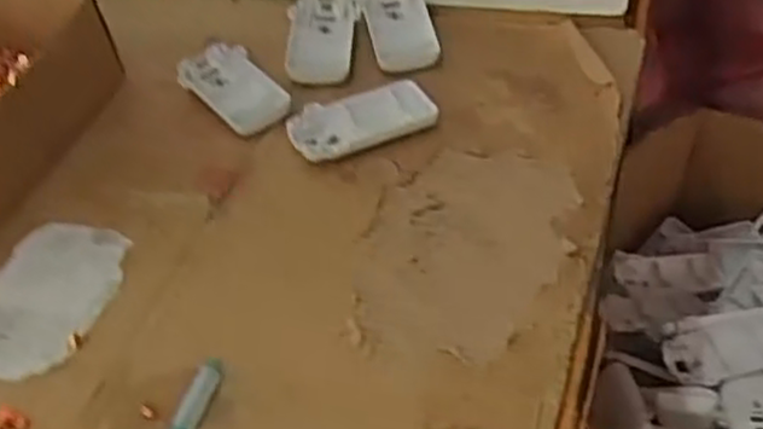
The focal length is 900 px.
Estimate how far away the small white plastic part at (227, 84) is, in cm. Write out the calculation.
Endpoints: (198, 53), (271, 126)
Physical span ~ 7.3 cm
Span in the image = sqrt((271 - 198)**2 + (126 - 53)**2) = 103 px
Distance = focal length * physical span / span in the image = 900 * 7.3 / 103 = 63.8 cm
